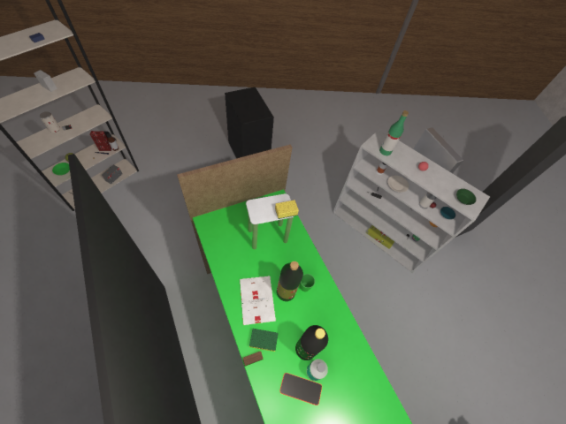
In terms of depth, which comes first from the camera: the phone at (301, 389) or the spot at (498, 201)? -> The phone at (301, 389)
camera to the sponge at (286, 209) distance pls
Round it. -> Around 1.3 metres
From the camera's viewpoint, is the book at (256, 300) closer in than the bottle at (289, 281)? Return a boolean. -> False
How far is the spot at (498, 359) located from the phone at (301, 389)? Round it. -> Around 1.7 metres
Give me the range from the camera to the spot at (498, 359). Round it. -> Around 2.1 metres
